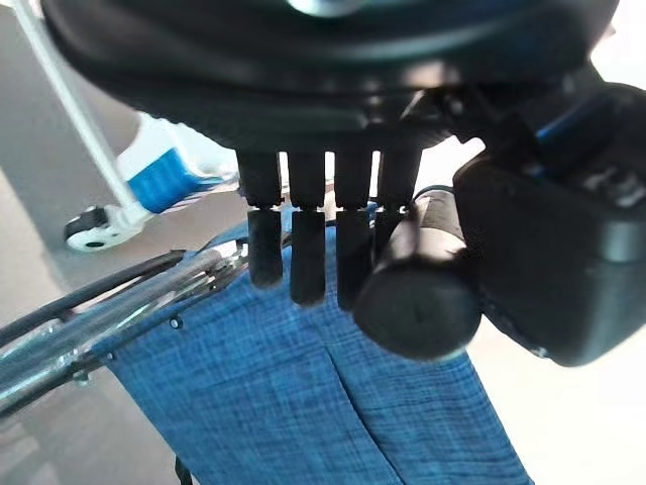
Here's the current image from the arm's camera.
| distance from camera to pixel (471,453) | 242 mm |
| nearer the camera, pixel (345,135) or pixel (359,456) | pixel (345,135) |
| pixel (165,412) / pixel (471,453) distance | 265 mm |
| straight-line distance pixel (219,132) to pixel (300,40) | 33 mm |
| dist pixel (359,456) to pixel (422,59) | 284 mm |
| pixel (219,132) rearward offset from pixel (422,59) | 23 mm |
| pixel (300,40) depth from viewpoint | 43 mm |
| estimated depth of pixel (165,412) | 278 mm |
